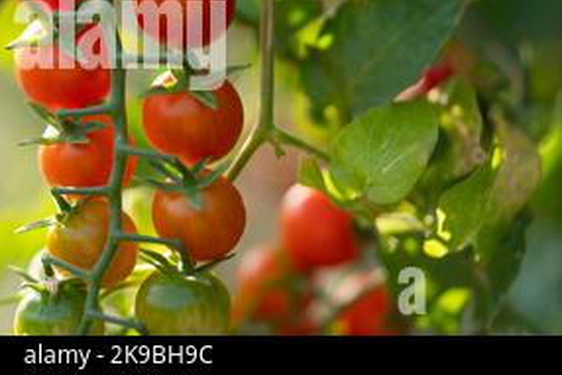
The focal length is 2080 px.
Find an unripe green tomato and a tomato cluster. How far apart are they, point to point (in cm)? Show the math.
Unripe green tomato: at (183, 305), depth ≈ 50.9 cm
Tomato cluster: at (164, 107), depth ≈ 51.8 cm
Difference across the image ≈ 4.9 cm
Depth difference = 51.8 − 50.9 = 0.9 cm
Total distance = √(difference across the image² + depth difference²) = √(4.9² + 0.9²) = 5.0 cm
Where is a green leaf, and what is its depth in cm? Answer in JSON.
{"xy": [386, 40], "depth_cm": 59.4}
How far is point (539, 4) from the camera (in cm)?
80.7
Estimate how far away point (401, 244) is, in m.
0.601
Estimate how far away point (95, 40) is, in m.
0.509
